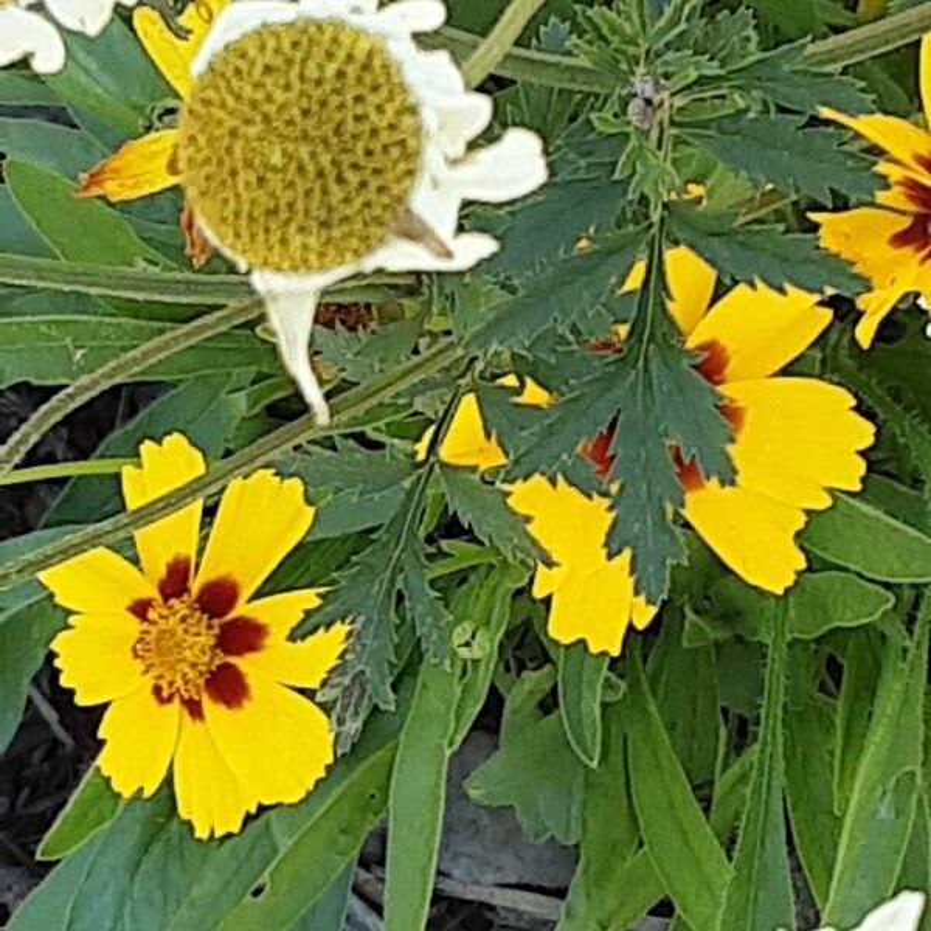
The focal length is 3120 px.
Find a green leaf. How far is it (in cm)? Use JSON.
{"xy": [883, 785], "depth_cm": 35.2}
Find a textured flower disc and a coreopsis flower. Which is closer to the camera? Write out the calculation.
Textured flower disc: pixel (300, 145), depth ≈ 26.7 cm
Coreopsis flower: pixel (200, 649), depth ≈ 37.1 cm
Comparison: 26.7 < 37.1
Closer to the camera: textured flower disc
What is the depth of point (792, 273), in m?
0.298
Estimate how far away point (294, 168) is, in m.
0.268
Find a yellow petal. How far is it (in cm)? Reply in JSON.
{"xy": [579, 567], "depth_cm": 34.2}
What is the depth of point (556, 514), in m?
0.344
